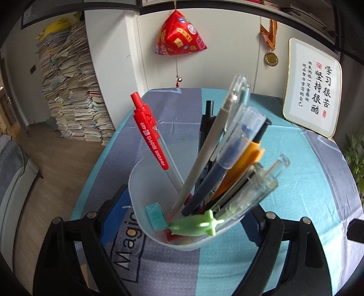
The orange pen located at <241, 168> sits 6.8 centimeters from the camera.
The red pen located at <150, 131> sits 7.6 centimeters from the camera.
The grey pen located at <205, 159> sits 7.5 centimeters from the camera.
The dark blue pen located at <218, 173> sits 6.8 centimeters from the camera.
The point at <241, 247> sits 11.6 centimeters from the camera.
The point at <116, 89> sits 59.1 centimeters from the camera.
